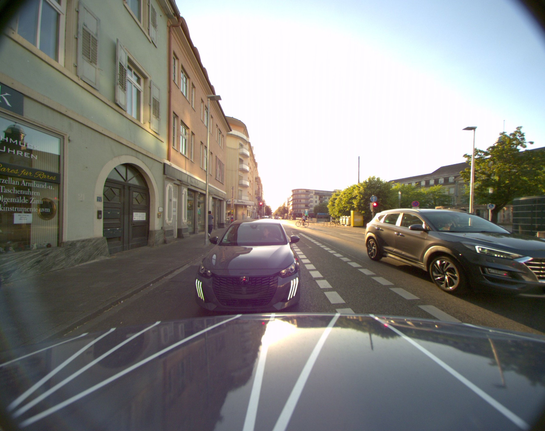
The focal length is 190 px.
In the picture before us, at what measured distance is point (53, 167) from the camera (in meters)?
4.66

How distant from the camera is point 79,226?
17.0 ft

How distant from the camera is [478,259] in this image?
3122mm

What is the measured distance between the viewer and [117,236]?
21.8 ft

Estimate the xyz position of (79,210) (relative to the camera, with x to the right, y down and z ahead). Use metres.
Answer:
(-5.23, -0.18, 5.15)

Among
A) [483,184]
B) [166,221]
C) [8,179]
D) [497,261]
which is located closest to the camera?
[497,261]

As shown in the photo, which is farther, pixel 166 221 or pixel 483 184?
pixel 483 184

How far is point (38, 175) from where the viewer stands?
15.1 ft

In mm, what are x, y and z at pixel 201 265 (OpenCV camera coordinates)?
(-1181, 789, 3149)

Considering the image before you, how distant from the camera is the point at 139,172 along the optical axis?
756 centimetres

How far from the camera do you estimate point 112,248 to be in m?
6.56

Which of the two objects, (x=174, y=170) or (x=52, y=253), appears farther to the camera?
(x=174, y=170)

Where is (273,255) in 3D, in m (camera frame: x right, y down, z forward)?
(-0.01, 0.69, 3.45)

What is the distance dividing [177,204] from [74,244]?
19.3ft

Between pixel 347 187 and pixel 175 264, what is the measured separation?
3501 centimetres

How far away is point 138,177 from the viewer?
7755mm

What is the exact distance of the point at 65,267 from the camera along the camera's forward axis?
477cm

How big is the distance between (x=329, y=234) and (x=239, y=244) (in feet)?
42.7

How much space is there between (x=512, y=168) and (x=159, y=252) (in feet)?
74.7

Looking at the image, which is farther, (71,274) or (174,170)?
(174,170)

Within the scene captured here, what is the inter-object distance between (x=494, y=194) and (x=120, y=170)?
23.3 meters

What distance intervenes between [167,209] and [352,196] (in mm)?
27571

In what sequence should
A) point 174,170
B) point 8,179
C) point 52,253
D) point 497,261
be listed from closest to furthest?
point 497,261 < point 8,179 < point 52,253 < point 174,170
